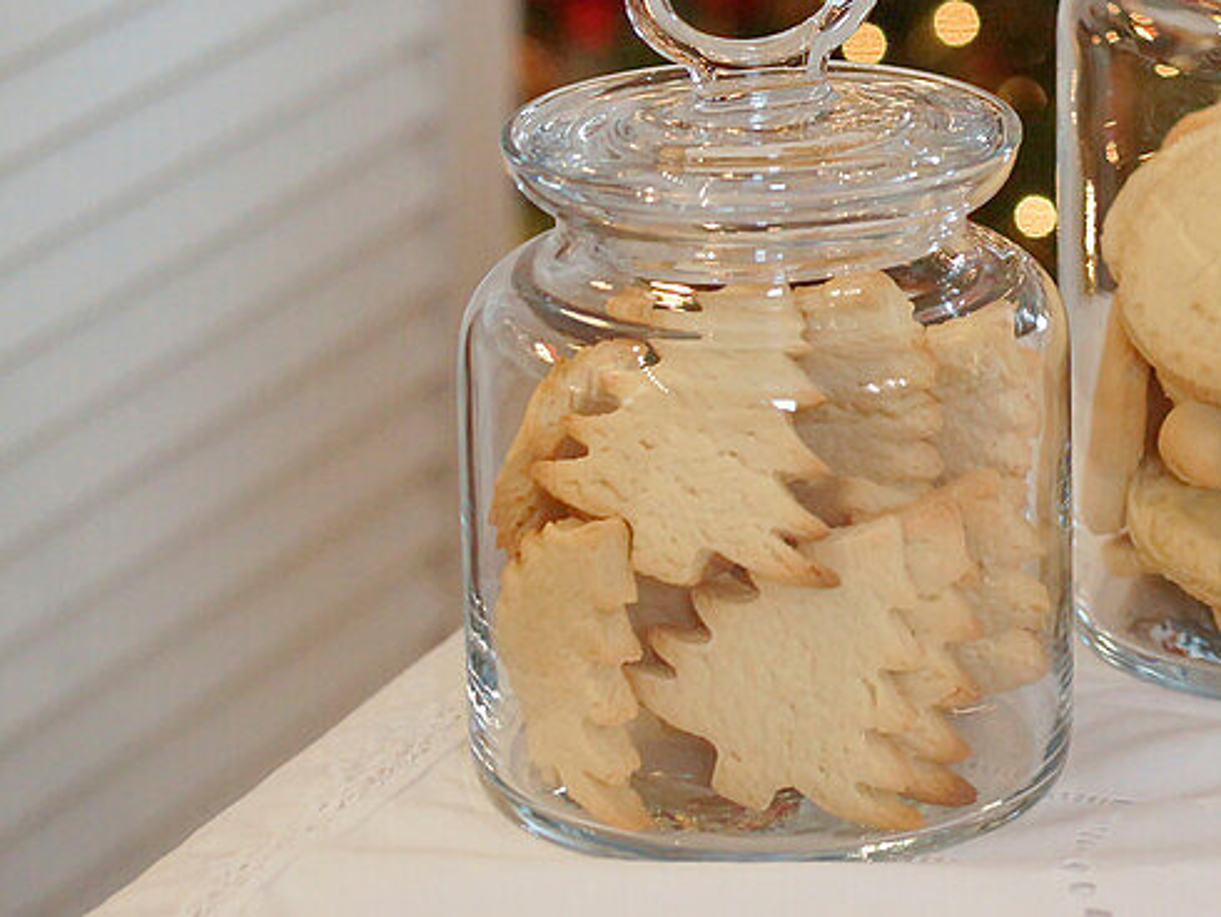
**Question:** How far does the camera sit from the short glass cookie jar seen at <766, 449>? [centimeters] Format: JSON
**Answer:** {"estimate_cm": 74.5}

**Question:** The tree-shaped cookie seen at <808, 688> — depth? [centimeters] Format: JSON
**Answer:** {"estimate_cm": 75.2}

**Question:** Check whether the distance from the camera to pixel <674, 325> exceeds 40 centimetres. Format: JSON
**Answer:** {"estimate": true}

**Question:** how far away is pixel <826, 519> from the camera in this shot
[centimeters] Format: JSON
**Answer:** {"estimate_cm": 75.1}

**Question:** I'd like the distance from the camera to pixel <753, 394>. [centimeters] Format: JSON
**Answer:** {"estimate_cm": 74.8}

